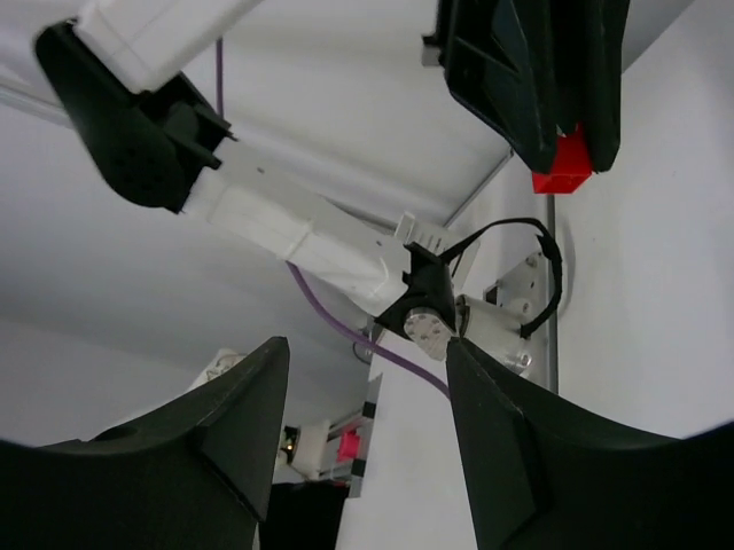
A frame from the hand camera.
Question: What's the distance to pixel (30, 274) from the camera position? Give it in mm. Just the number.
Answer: 1590

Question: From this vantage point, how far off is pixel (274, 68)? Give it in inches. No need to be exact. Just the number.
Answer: 26

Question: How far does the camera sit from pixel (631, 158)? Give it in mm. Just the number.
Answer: 416

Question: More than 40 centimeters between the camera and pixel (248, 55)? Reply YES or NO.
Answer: YES

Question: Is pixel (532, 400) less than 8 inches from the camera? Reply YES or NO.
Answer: YES

